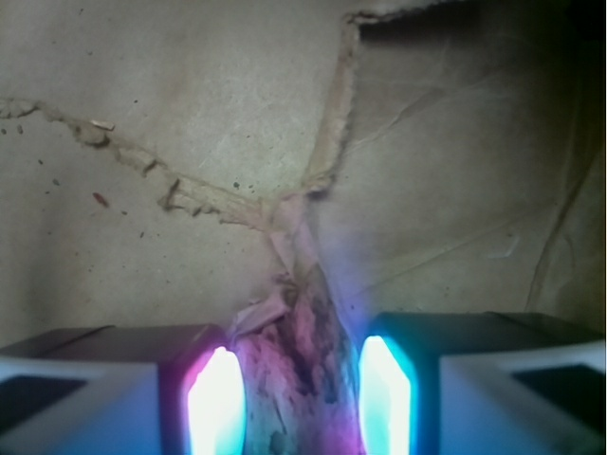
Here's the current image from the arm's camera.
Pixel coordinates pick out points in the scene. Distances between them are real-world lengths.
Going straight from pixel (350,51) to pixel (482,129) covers 3.2 centimetres.
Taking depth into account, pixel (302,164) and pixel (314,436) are 5.7 centimetres apart.
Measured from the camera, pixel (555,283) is 6.2 centimetres away.
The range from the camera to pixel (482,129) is 6.3 centimetres.
